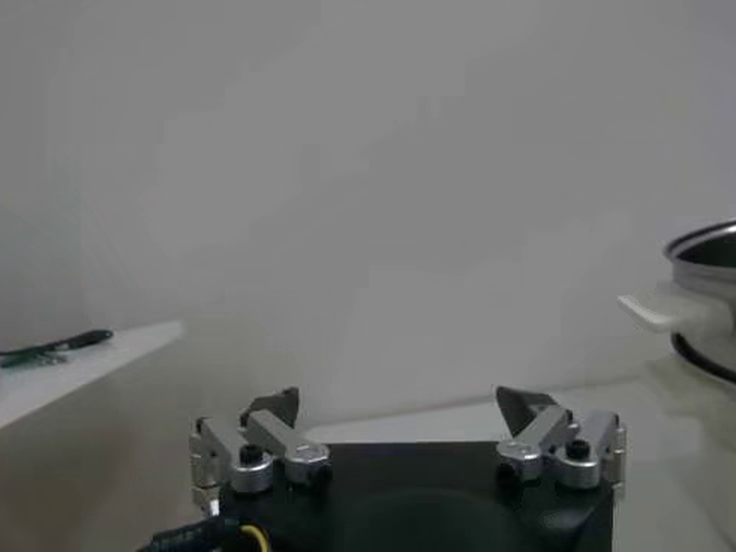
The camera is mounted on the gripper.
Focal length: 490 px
Input: How far is the spot at pixel (329, 77) from where the picture was taken? I need it in meters. Roughly is fine.
Output: 0.67
Input: Ranking the spot at pixel (117, 270) and the spot at pixel (604, 258) by distance from the camera, which comes out farther?
Output: spot at pixel (117, 270)
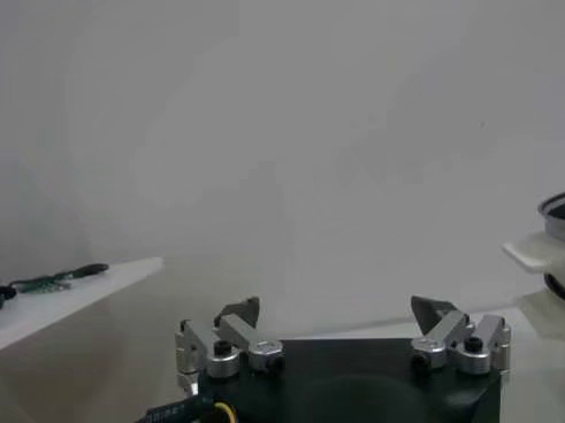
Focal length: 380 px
Input: How far is the spot at pixel (181, 213) from where the picture was taken? I need it in meters. Roughly is fine.
Output: 0.74
Input: Ranking the spot at pixel (28, 240) and the spot at pixel (430, 108) by distance from the camera, which comes out farther?
Output: spot at pixel (28, 240)
